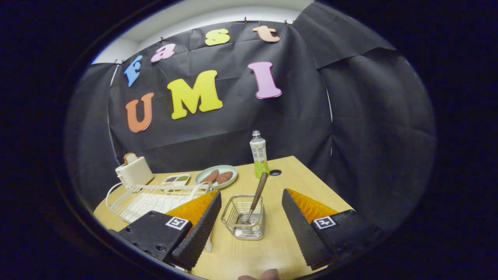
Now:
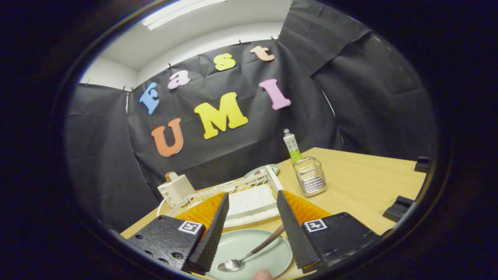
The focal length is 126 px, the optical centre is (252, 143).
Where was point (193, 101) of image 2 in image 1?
[169, 76]
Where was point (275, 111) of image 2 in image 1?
[258, 100]
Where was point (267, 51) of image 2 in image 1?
[272, 32]
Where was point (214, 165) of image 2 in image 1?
[176, 151]
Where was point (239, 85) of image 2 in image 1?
[225, 63]
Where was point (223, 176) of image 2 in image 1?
[183, 164]
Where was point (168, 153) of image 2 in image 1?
[136, 129]
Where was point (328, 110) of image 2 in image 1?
[326, 113]
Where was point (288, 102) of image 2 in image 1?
[277, 92]
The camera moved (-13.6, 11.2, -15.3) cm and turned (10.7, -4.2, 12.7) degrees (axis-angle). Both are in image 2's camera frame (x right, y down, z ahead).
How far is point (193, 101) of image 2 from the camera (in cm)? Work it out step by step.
Match in image 1: (169, 76)
Lens distortion: too large to triangulate
Estimated depth ~ 85.9 cm
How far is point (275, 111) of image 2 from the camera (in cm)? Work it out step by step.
Match in image 1: (258, 100)
Lens distortion: too large to triangulate
Estimated depth ~ 91.7 cm
